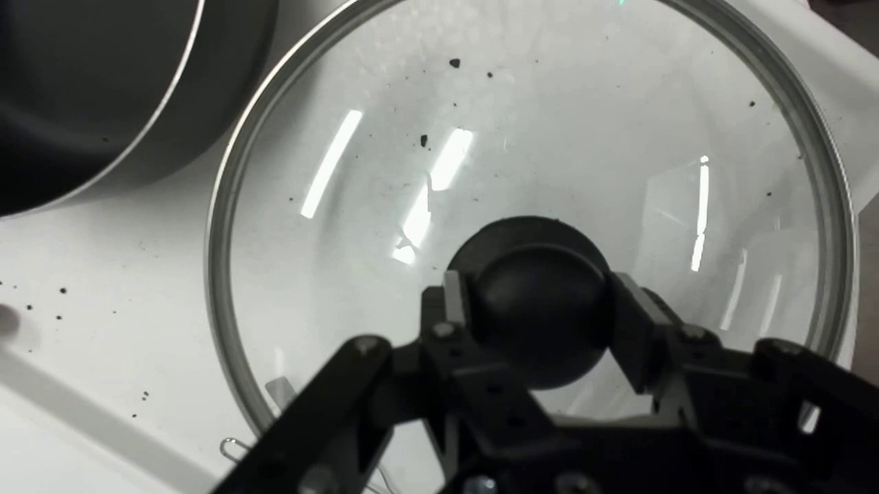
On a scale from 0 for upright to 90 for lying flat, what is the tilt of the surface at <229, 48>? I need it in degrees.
3
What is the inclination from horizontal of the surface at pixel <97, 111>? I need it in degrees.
5
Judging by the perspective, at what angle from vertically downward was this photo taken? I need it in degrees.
12
